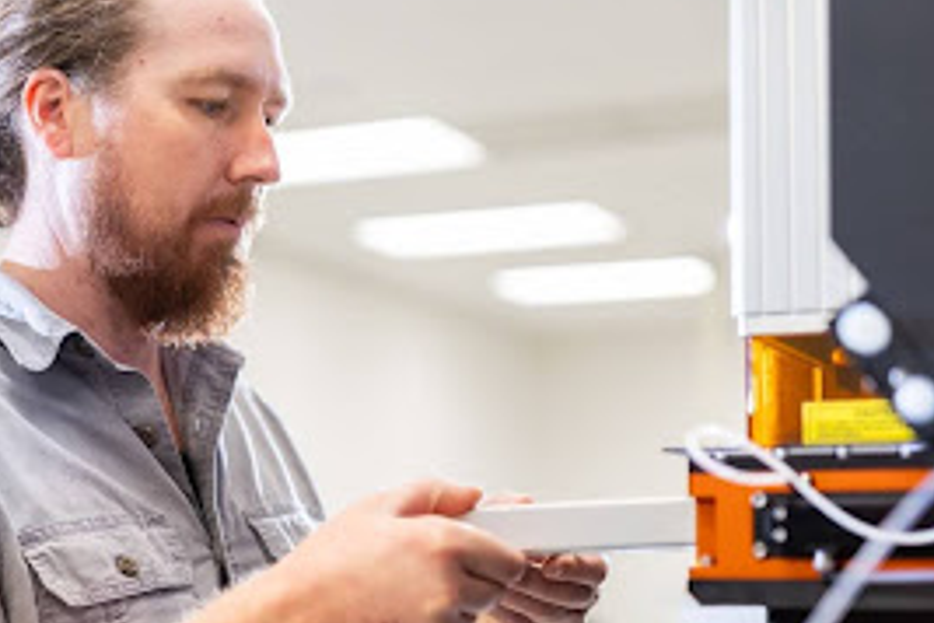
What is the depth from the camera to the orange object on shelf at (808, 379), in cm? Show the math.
Edge pixels: (746, 395), (875, 395)
Actual size across the view ≈ 5.6 cm
Apparent size = 875 - 746 = 129 px
Focal length ≈ 1660 px
Distance = focal length × actual size / apparent size = 1660 × 5.6 / 129 = 72.1 cm
